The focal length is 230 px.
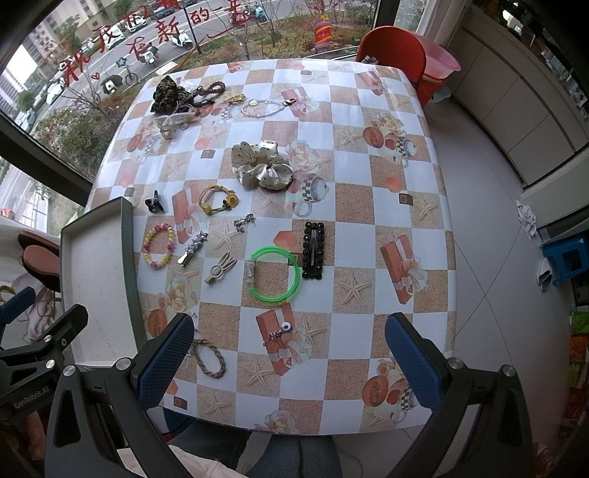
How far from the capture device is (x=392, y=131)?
1.189 feet

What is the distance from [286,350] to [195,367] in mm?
143

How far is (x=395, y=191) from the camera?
1.103 ft

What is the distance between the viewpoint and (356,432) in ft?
0.838

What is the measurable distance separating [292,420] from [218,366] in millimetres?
138

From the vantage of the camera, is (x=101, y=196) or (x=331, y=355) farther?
(x=101, y=196)

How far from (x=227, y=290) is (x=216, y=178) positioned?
0.611 feet

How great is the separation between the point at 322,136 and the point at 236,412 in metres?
0.476

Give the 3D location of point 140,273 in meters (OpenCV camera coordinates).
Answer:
(-0.249, 0.038, 0.322)

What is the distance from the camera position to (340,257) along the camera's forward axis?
31.9cm

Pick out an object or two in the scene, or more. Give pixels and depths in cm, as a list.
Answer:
- small eye charm (280,331): 29.8 cm

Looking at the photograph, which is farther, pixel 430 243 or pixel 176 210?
pixel 176 210

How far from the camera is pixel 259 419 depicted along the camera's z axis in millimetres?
268

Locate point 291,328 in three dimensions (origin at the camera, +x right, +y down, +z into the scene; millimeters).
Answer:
(4, 107, 300)

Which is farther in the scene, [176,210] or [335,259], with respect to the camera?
[176,210]

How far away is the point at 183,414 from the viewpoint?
0.885ft

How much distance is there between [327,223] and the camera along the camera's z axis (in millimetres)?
330

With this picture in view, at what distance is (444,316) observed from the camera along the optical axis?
0.928ft
